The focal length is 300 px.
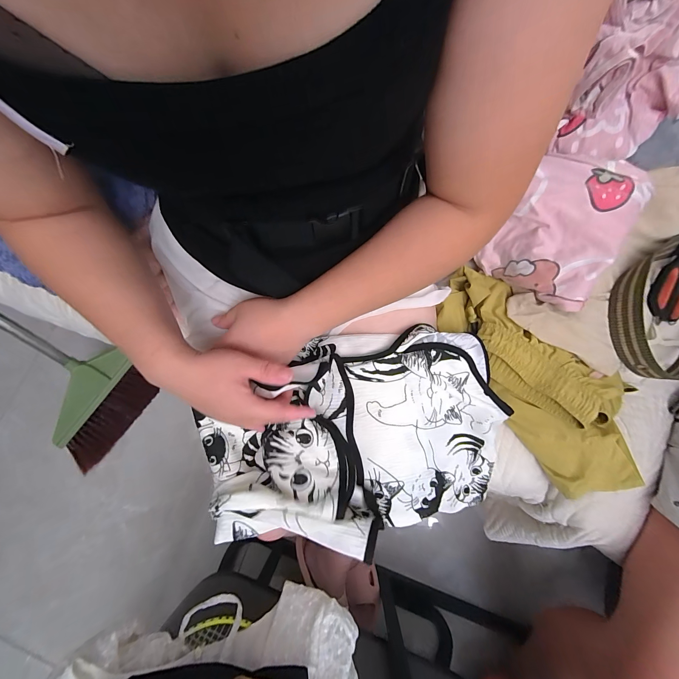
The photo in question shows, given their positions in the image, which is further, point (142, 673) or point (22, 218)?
point (142, 673)

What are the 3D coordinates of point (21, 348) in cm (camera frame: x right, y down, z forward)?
(-93.1, 2.6, 86.8)

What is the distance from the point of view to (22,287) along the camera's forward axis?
18.21 inches

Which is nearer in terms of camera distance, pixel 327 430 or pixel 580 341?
pixel 327 430

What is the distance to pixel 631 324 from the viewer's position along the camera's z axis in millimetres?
386

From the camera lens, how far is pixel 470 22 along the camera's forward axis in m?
0.143

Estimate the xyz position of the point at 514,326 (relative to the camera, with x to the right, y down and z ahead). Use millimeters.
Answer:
(241, -18, 408)

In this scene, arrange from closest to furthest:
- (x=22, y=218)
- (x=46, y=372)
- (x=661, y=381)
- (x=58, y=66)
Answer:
(x=58, y=66) < (x=22, y=218) < (x=661, y=381) < (x=46, y=372)

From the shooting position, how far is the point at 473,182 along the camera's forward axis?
21.9 cm

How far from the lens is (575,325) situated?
0.395 meters

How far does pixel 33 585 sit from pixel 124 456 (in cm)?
34.4

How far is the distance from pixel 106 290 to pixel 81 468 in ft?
2.678

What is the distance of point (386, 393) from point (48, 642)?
1.036 m

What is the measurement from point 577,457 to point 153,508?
94.5 cm

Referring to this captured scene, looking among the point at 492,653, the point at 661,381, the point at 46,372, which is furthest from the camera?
the point at 46,372

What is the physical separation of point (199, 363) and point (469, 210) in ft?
0.890

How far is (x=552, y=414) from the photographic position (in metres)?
0.389

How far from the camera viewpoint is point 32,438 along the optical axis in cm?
82.6

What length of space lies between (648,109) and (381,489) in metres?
0.608

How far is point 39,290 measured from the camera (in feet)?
1.520

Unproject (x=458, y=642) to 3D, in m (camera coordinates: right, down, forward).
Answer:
(0.281, 0.715, 0.699)

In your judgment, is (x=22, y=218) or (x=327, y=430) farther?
(x=327, y=430)

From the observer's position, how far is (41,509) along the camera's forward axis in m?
0.803
